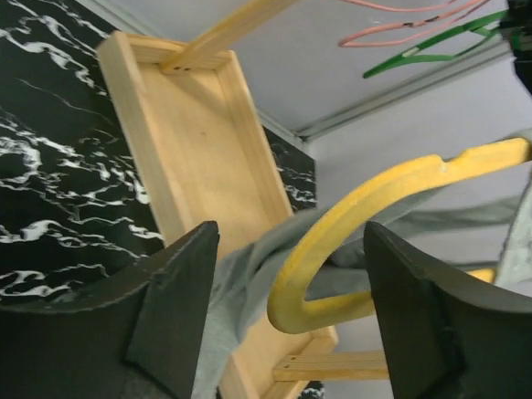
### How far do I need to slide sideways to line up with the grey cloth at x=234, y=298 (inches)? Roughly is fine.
In the left-right direction, the grey cloth at x=234, y=298 is displaced from the claw by 3 inches left.

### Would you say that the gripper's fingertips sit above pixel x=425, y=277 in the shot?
Yes.

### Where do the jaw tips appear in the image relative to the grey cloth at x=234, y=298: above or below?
The jaw tips appear above the grey cloth at x=234, y=298 in the image.

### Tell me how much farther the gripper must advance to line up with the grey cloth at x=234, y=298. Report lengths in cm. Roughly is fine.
The approach depth from the fingertips to the grey cloth at x=234, y=298 is about 9 centimetres.

